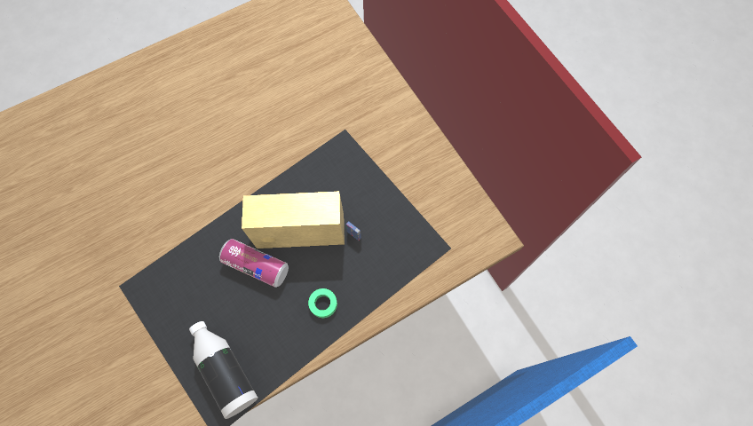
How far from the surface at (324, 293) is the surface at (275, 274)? Around 10.4cm.
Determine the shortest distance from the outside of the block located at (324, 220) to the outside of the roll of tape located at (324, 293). Around 9.7cm.
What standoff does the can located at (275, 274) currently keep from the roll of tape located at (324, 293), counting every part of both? Around 6.7cm.
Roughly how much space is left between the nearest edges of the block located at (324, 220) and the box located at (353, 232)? Around 0.6cm.
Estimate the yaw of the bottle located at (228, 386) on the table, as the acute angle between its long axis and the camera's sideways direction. Around 56 degrees.
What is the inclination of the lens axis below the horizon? Around 69 degrees.
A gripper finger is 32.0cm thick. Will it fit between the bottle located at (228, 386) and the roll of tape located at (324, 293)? No.
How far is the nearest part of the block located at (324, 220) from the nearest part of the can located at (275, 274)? Around 0.7cm.
